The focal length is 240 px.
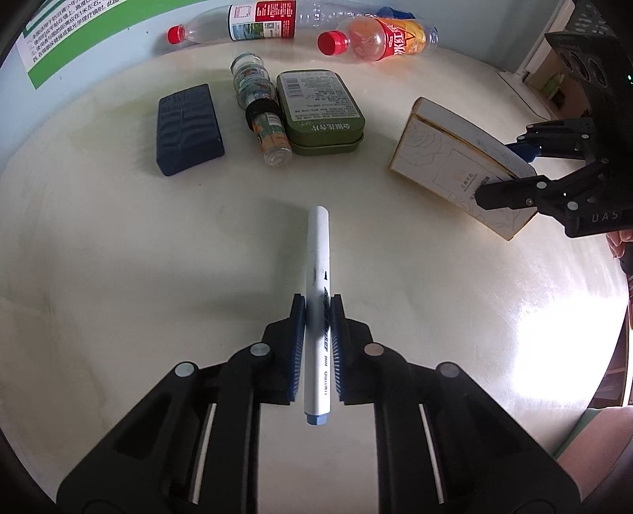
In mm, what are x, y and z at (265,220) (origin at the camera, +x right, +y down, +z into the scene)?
(-32, -17, 148)

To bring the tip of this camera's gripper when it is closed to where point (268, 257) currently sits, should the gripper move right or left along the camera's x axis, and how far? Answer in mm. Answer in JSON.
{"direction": "left", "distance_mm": 29}

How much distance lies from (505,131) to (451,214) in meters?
0.213

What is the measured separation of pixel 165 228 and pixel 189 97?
0.117m

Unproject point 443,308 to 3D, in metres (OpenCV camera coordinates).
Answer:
(0.081, 0.039, 0.140)

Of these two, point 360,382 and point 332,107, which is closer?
point 360,382

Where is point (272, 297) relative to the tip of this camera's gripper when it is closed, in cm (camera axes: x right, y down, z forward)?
(-2.5, -0.7, 0.2)

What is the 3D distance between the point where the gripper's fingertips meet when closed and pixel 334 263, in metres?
0.030

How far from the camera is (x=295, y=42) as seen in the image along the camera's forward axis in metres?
0.245

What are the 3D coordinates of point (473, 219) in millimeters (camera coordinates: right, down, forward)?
(126, -23, 167)

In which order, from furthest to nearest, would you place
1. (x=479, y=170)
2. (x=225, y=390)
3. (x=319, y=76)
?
1. (x=319, y=76)
2. (x=479, y=170)
3. (x=225, y=390)

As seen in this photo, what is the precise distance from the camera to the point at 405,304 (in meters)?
0.139

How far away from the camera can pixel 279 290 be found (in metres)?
0.134

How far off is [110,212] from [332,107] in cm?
19.0

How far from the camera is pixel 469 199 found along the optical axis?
14.1cm

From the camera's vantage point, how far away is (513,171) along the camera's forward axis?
0.368 feet

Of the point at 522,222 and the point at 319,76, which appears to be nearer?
the point at 522,222

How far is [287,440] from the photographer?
0.104 meters

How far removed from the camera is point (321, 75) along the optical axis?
0.176m

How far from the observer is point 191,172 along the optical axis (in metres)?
0.155

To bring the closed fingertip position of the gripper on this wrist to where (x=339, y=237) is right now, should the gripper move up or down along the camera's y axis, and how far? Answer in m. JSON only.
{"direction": "up", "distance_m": 0.041}

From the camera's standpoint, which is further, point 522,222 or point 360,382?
point 522,222

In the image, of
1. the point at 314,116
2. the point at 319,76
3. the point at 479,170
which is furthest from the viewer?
the point at 319,76

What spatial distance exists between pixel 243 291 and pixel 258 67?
0.187 metres

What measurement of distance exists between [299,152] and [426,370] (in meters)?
0.154

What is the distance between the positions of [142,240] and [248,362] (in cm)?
12.3

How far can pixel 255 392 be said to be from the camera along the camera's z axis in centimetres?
6.1
